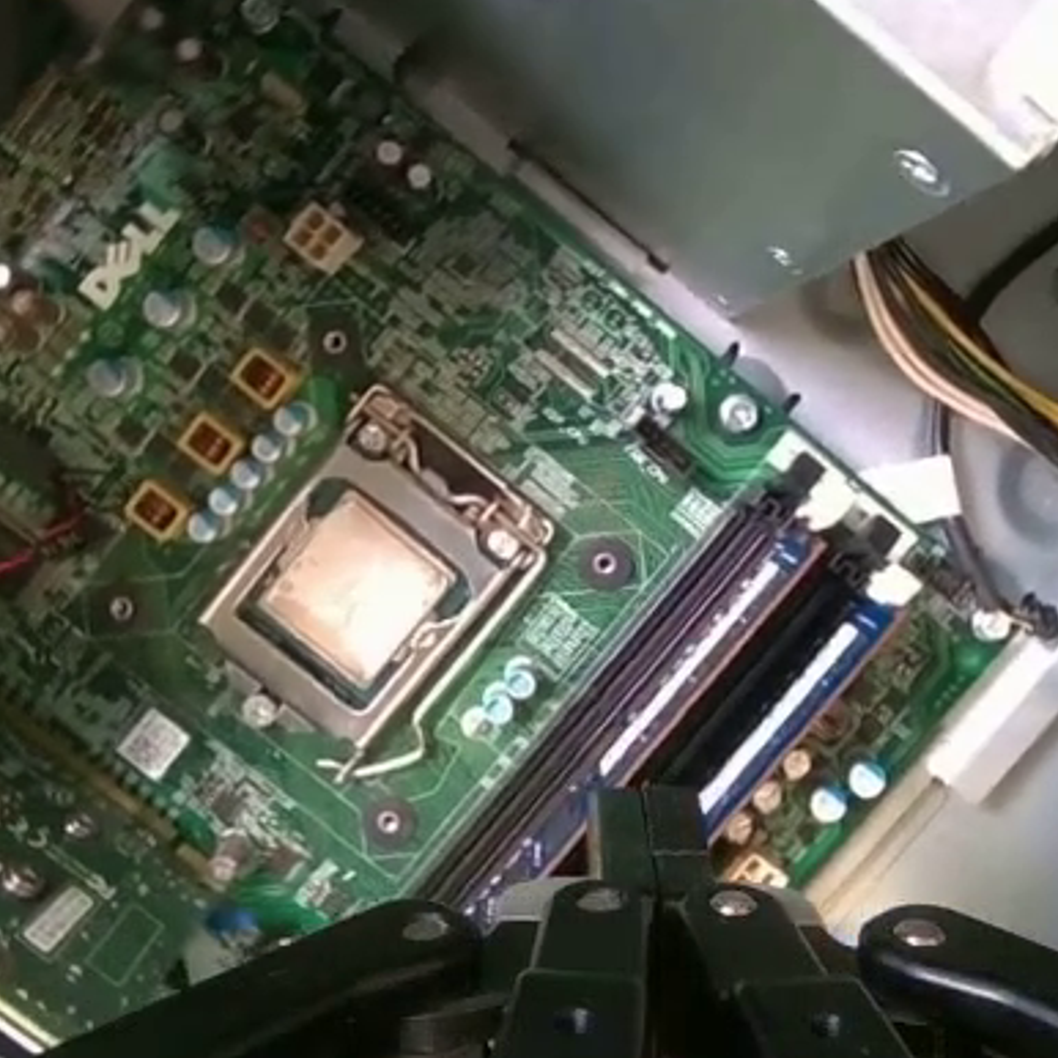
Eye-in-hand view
What would the coordinates of the CPU socket be in the camera's reference frame (x right, y up, z backward), in millimetres? -> [-43, -24, -233]
